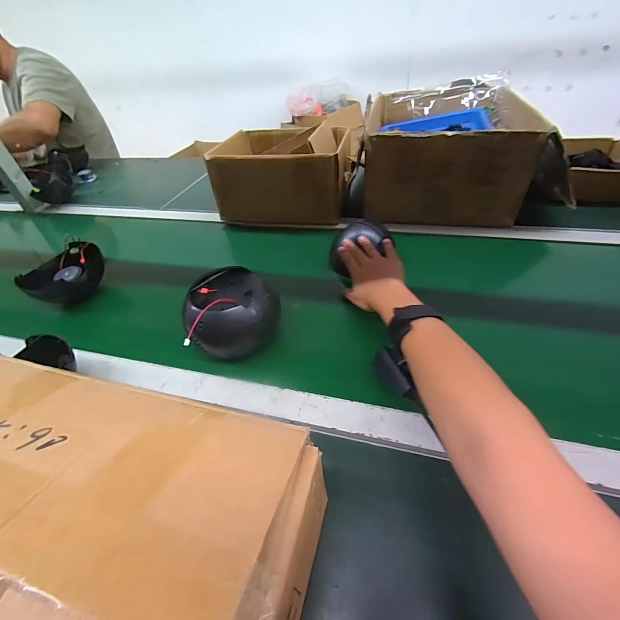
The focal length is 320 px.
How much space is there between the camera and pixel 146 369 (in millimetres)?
446

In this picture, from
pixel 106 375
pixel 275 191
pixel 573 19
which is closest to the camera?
pixel 106 375

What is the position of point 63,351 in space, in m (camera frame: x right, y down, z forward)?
(-0.310, 0.052, 0.399)

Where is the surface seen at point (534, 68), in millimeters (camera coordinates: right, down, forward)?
(1157, -1241, 1638)

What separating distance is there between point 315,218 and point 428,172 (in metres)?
0.241

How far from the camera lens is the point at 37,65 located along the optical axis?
1.086 m

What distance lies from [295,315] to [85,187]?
889 mm

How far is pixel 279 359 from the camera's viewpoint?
518 millimetres

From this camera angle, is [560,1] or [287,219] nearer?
[287,219]

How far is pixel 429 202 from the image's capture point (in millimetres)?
627

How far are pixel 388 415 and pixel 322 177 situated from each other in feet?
1.550

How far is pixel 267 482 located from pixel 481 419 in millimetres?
147

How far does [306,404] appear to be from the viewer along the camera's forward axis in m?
0.385

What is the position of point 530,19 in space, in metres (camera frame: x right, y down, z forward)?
(1.085, -1.429, 1.568)

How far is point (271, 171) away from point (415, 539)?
0.635 meters

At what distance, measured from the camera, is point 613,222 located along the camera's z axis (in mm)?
720

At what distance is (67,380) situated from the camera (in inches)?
10.78

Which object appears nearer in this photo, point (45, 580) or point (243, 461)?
point (45, 580)

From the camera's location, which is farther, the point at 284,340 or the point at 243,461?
the point at 284,340

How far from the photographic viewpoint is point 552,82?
5.249 ft

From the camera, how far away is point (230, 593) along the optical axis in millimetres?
138

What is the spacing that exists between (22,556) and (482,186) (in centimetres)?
71.7

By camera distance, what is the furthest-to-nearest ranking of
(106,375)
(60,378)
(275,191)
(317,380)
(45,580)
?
(275,191)
(317,380)
(106,375)
(60,378)
(45,580)
